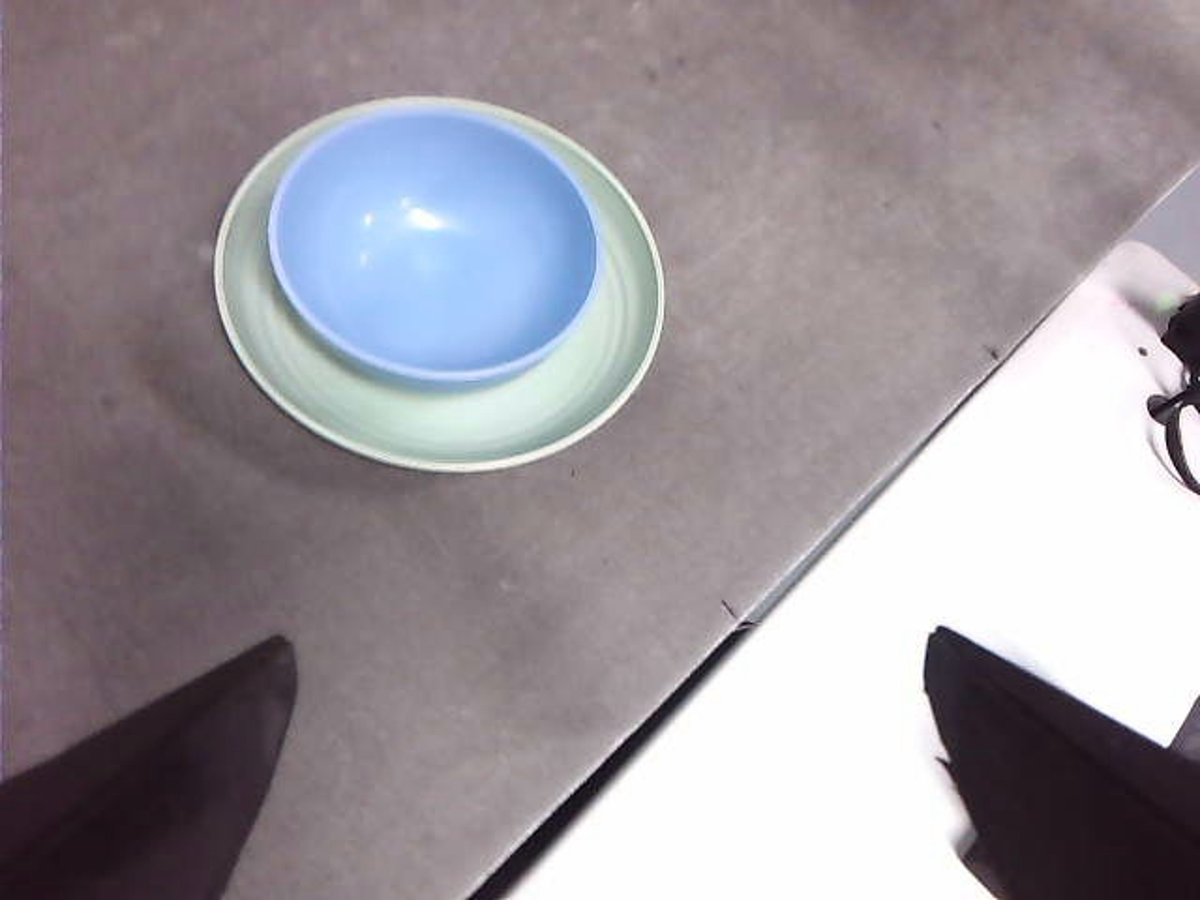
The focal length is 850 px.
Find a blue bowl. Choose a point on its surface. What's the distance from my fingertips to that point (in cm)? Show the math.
Where the fingertips would meet: pixel (621, 655), depth ≈ 12.3 cm
Blue bowl: pixel (435, 242), depth ≈ 41.8 cm
Forward = object depth - fingertip depth = 41.8 - 12.3 = 29.5 cm
Right of the fingertips ≈ -8.8 cm
Down from the fingertips ≈ -13.2 cm
Straight-line distance = √(forward² + right² + down²) = √(29.5² + (-8.8)² + (-13.2)²) = 33.5 cm
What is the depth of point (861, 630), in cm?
39.0
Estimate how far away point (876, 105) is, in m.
0.53
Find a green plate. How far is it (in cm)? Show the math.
Position in the image: (522, 420)
Opposite edges: (216, 285), (662, 285)
Size in pixels = 662 - 216 = 446 px
Actual size ≈ 20.3 cm
Depth = focal length × actual size / size in pixels = 850 × 20.3 / 446 = 38.7 cm
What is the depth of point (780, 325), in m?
0.45
